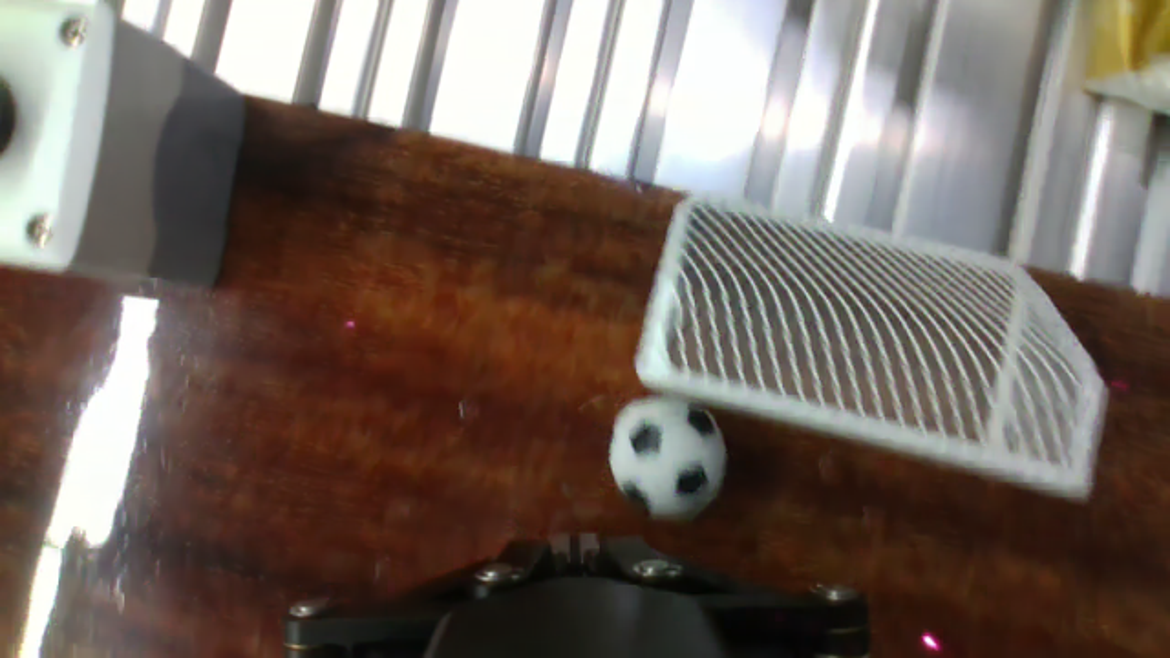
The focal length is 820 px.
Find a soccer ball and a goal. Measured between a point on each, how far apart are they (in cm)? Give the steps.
Soccer ball: at (668, 456), depth ≈ 24.1 cm
Goal: at (878, 348), depth ≈ 26.4 cm
Offset in the image plane ≈ 7.6 cm
Depth offset = 26.4 − 24.1 = 2.3 cm
Straight-line distance = √(offset in the image plane² + depth offset²) = √(7.6² + 2.3²) = 7.9 cm
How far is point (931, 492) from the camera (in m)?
0.265
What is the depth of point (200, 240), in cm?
27.2
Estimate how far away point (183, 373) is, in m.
0.288
